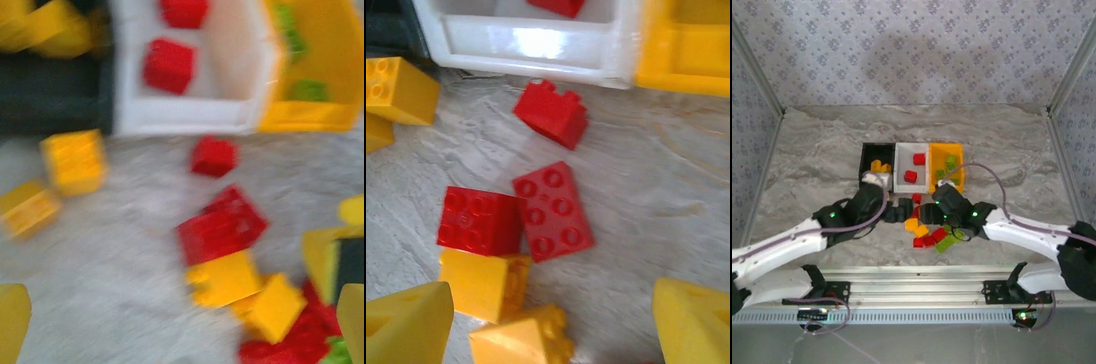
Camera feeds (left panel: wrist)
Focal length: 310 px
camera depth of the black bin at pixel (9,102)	19.5 cm
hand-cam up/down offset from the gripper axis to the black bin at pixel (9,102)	up by 3.5 cm
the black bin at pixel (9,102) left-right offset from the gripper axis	left by 11.0 cm
